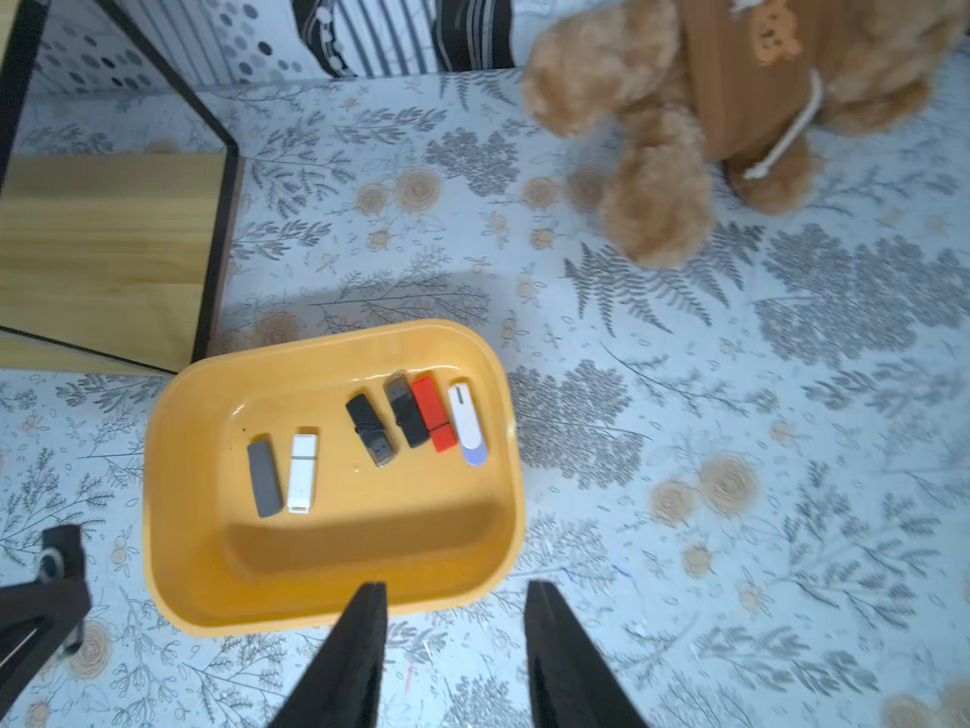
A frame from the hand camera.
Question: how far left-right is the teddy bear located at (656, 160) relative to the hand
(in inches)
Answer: right: 4.7 inches

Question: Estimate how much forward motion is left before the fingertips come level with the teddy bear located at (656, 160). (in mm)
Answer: 214 millimetres

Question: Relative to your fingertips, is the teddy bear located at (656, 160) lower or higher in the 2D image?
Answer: higher

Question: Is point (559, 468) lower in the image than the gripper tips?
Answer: no

